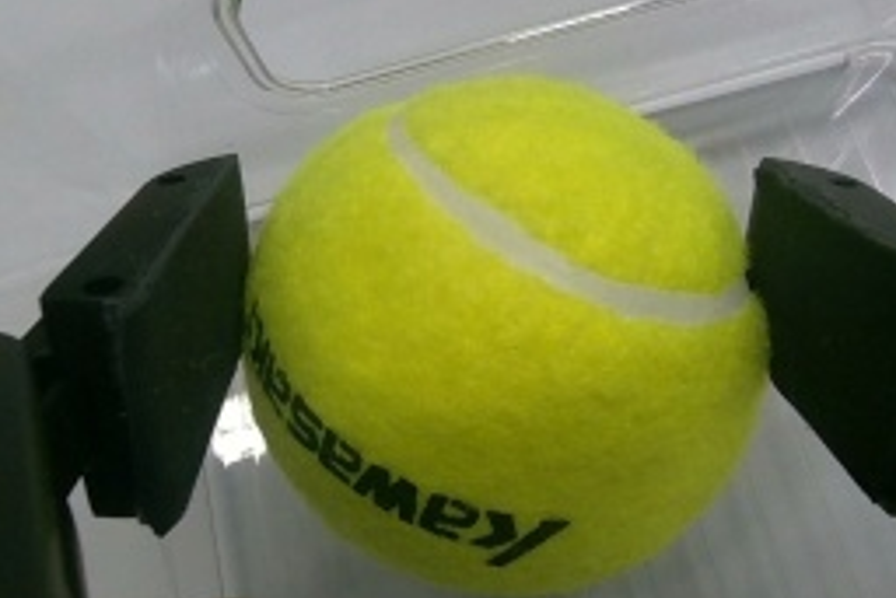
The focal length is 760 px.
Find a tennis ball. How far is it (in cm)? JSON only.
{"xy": [505, 323], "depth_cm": 7.5}
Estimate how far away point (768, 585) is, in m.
0.123
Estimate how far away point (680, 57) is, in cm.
15.1
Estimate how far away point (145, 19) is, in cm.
17.2
